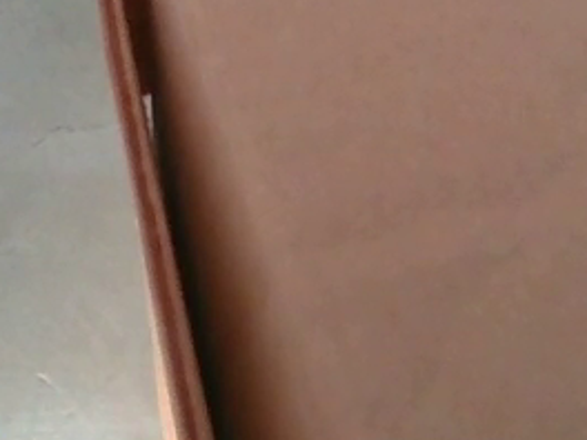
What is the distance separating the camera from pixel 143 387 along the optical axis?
0.20m

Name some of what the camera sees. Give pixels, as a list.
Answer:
- paper box [525, 163]

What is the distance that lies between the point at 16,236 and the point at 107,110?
0.111ft

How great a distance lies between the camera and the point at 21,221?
185 millimetres

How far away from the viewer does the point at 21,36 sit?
176mm

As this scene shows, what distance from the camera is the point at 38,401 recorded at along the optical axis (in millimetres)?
196

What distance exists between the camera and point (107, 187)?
0.616 feet

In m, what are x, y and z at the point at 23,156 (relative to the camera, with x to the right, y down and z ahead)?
(-0.057, -0.013, 0.182)

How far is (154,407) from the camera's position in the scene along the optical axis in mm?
204

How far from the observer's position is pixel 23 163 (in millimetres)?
182

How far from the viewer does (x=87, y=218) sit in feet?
0.62

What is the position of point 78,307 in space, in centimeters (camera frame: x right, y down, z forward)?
(-4.8, 2.0, 19.3)
